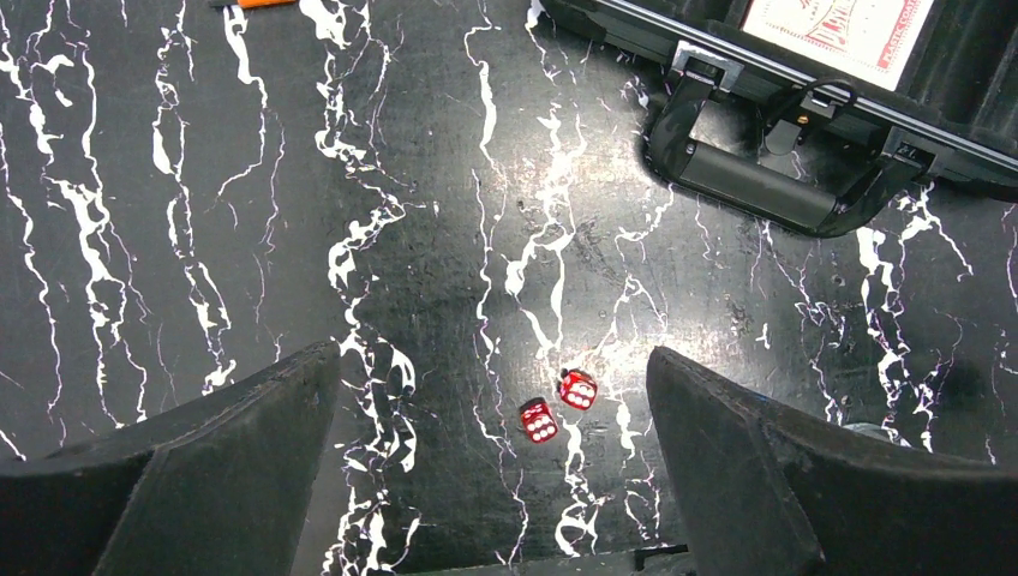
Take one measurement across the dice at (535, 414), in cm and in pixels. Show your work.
Real size ≈ 2.7 cm
Endpoints: (529, 400), (546, 440)
Size in the image = √((546 − 529)² + (440 − 400)²) = 43 px
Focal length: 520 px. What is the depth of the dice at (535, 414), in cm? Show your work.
Distance from the camera = focal length × real size / size in the image = 520 × 2.7 / 43 = 32.7 cm
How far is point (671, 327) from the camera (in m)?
0.32
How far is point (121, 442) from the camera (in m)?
0.08
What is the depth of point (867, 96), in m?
0.27
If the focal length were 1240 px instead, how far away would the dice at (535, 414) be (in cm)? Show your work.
Distance from the camera = focal length × real size / size in the image = 1240 × 2.7 / 43 = 77.9 cm
